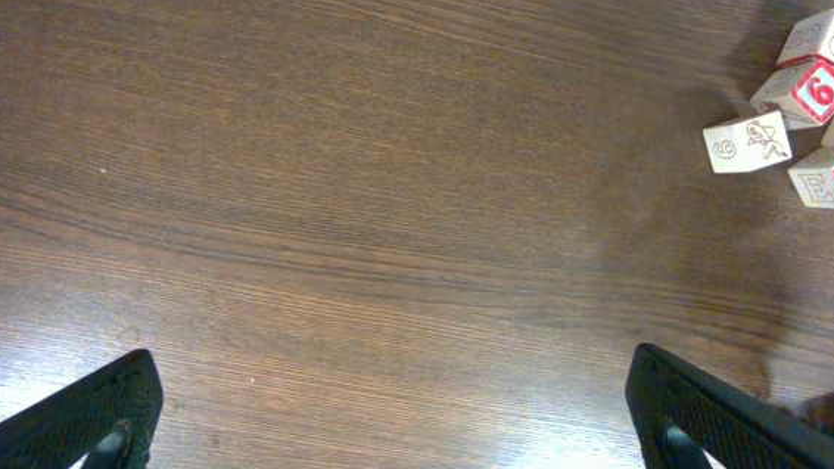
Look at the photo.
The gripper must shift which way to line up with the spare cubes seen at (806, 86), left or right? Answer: right
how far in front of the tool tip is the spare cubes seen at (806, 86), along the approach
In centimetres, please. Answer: 22.1
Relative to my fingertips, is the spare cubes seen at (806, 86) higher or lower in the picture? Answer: higher
